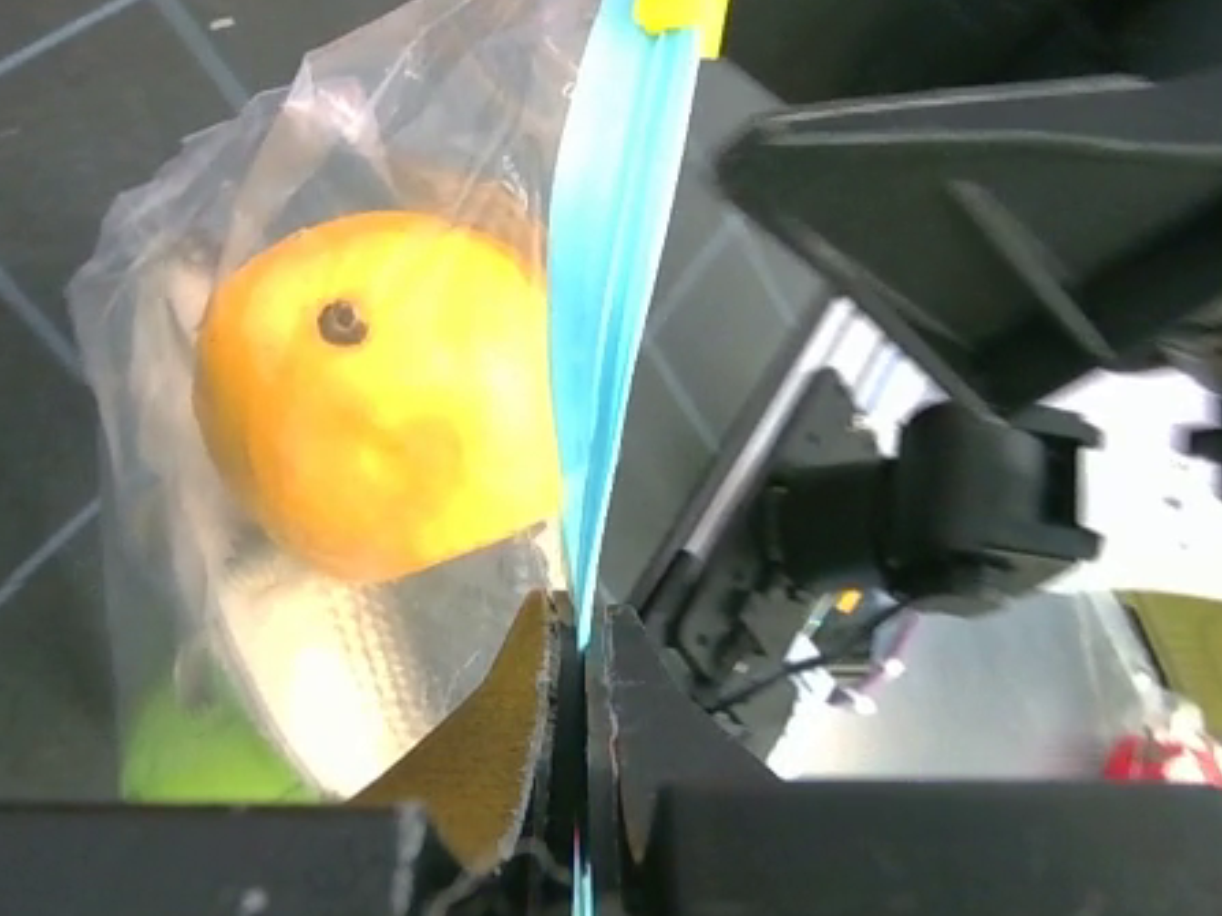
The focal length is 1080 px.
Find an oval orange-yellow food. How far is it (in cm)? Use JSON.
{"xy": [373, 392], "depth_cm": 16.5}
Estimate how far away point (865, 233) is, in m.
0.162
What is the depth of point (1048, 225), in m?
0.165
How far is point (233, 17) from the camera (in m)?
0.358
